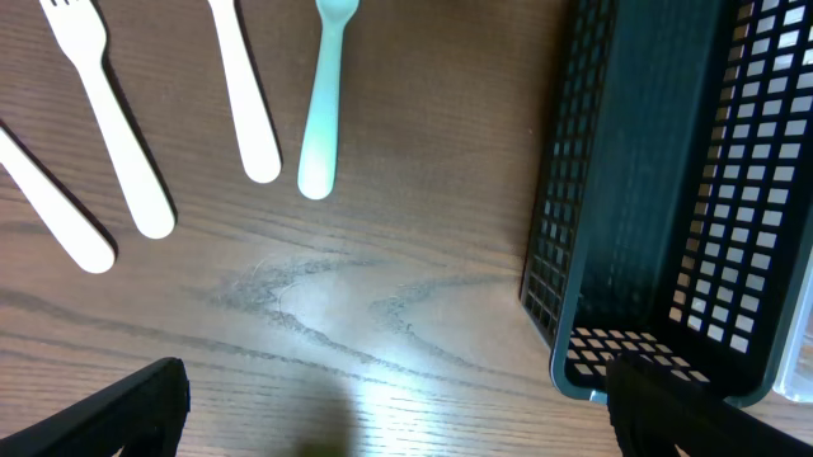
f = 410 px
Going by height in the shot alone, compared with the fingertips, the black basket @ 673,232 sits higher.
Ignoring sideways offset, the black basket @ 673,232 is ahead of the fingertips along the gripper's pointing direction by 0.19 m.
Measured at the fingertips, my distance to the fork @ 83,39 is 0.27 m.
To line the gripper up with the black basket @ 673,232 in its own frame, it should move 0.19 m right and 0.06 m down.
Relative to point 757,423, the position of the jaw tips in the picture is higher.
